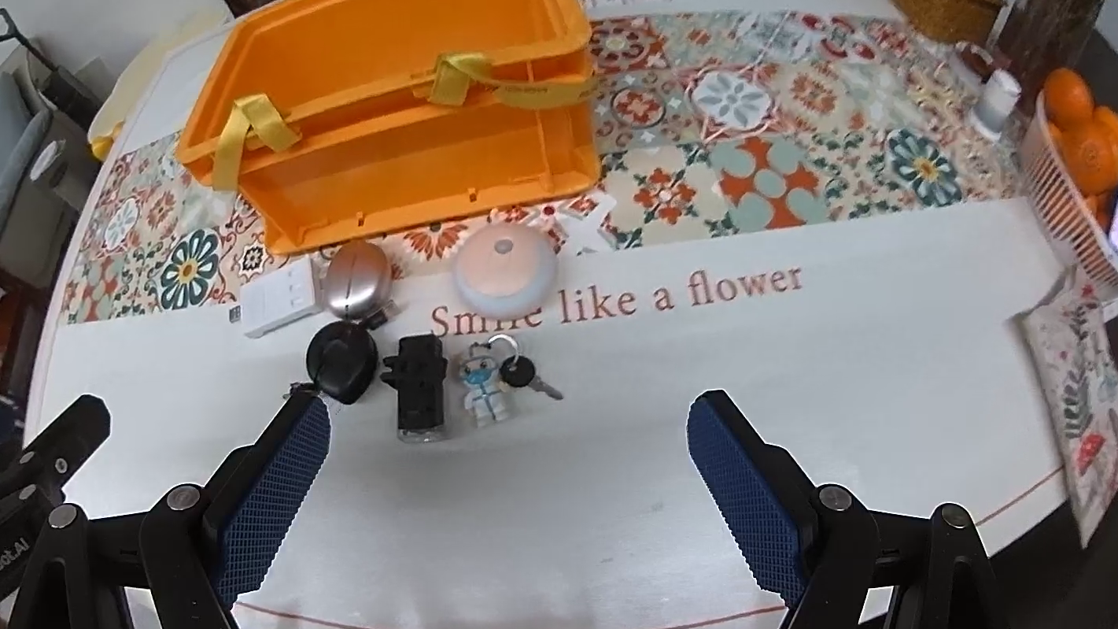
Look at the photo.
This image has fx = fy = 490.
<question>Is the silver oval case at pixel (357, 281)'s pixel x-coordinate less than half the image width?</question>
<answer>yes</answer>
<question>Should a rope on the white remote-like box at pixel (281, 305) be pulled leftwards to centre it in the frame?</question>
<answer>no</answer>
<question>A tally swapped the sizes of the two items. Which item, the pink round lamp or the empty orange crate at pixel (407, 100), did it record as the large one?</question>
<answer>the pink round lamp</answer>
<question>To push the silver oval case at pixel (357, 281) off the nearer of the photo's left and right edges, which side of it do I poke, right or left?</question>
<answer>right</answer>
